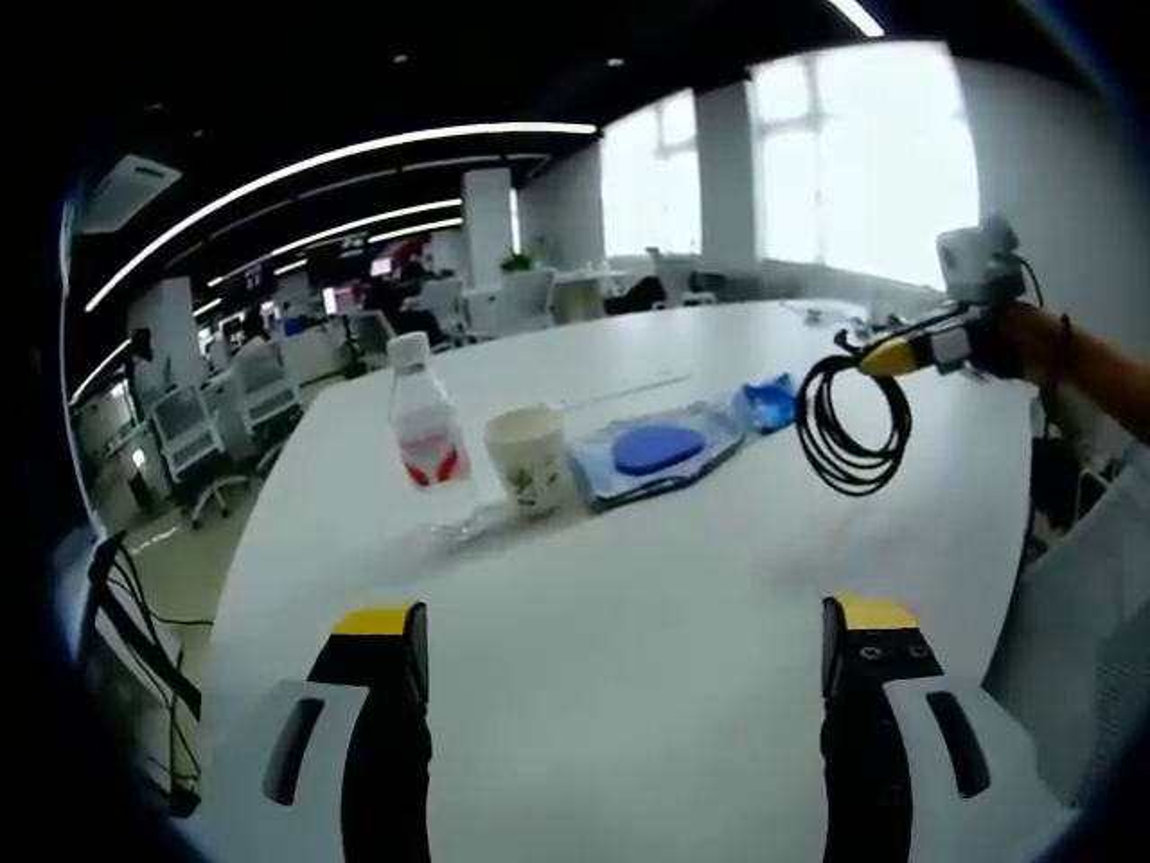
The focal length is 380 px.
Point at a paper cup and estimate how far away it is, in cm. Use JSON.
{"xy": [532, 493], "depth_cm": 32.2}
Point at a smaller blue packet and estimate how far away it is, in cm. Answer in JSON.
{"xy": [764, 405], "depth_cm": 49.1}
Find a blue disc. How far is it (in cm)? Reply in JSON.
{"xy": [644, 450], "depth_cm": 40.5}
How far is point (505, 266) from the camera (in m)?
3.41
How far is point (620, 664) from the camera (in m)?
0.20
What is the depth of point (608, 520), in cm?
32.8
